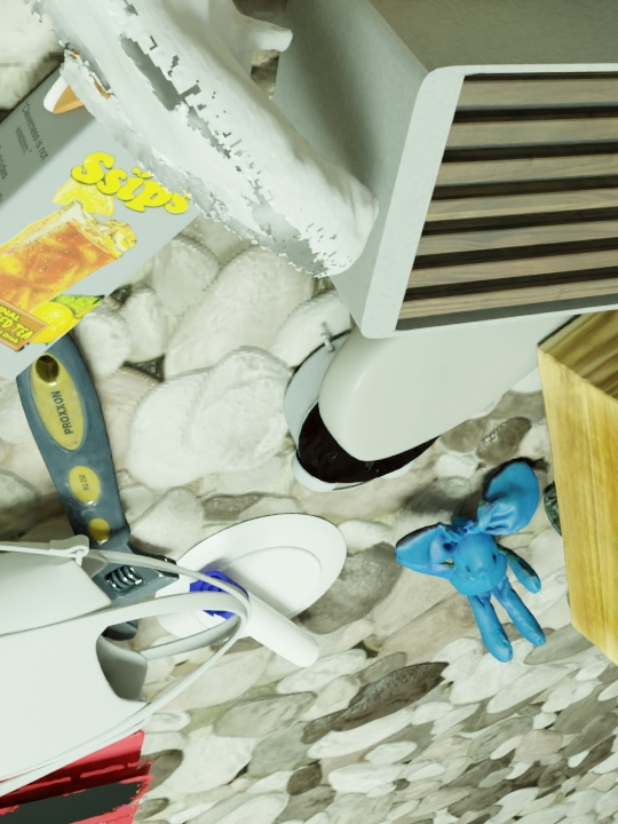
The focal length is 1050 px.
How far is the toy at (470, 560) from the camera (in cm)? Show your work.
Edge pixels: (505, 463), (505, 662)
True size: about 14.2 cm
Size in pixels = 662 - 463 = 199 px
Distance = focal length * true size / size in pixels = 1050 * 14.2 / 199 = 74.9 cm
